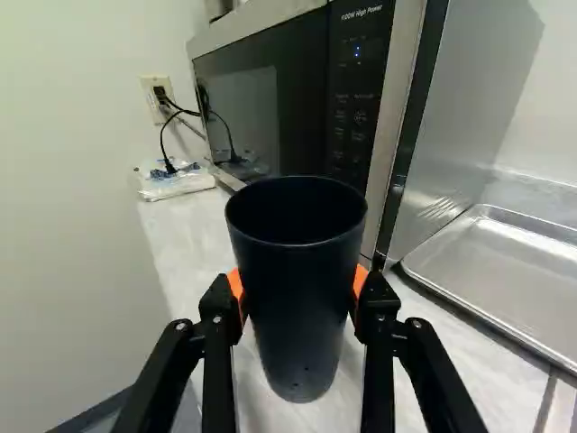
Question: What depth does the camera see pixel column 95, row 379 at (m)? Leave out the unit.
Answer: 0.806

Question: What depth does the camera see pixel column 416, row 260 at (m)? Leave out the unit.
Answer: 0.308

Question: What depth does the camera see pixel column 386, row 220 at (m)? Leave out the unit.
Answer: 0.217

